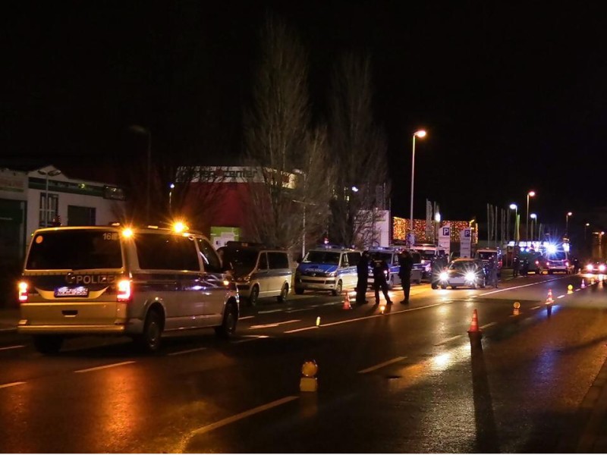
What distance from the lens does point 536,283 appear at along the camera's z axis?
4622cm

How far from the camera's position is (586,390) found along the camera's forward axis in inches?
431

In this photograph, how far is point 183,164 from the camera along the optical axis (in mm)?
33000

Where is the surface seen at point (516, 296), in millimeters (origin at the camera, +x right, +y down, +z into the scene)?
(8701, 2838, 33344)

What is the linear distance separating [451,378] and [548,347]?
4848 millimetres

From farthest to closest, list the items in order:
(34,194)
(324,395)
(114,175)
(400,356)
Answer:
(114,175)
(34,194)
(400,356)
(324,395)

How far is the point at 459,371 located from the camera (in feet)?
41.4

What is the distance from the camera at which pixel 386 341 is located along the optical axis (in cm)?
1655

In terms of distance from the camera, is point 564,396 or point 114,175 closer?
point 564,396

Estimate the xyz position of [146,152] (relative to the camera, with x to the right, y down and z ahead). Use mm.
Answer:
(-6708, -3184, 34750)

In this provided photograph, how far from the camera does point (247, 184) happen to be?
38.7 metres

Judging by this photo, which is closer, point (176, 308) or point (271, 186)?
point (176, 308)

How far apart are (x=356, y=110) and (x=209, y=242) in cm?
3022

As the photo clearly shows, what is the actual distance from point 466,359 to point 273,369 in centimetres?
360

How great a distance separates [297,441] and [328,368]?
496 cm

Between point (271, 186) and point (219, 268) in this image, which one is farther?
point (271, 186)

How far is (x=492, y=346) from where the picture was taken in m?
16.1

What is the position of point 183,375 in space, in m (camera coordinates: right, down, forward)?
(-1.71, 2.12, 11.67)

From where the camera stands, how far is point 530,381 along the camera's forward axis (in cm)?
1179

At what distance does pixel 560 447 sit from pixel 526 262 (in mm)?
59162

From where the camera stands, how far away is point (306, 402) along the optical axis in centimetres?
978

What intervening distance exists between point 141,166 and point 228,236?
7016 mm

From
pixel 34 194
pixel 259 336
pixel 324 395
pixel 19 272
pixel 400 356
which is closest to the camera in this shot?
pixel 324 395
